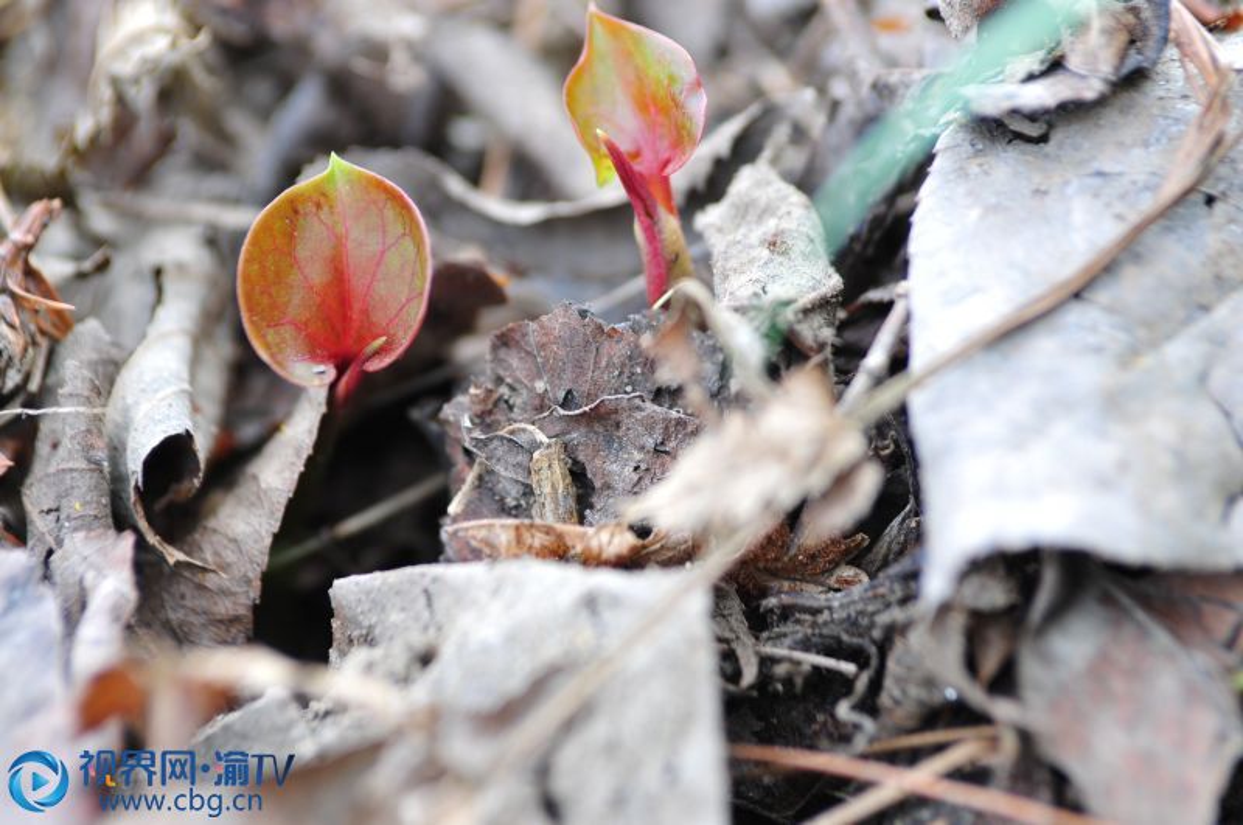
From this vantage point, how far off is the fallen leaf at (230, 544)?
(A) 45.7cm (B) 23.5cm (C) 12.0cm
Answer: C
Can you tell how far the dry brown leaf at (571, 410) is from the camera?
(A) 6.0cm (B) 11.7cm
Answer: B
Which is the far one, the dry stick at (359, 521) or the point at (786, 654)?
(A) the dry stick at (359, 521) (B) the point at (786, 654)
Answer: A
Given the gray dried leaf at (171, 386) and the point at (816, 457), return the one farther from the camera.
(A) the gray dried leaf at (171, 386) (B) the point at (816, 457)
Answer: A
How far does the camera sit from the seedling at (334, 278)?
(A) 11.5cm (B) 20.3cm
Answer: A
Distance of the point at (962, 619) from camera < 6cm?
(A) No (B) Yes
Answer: A
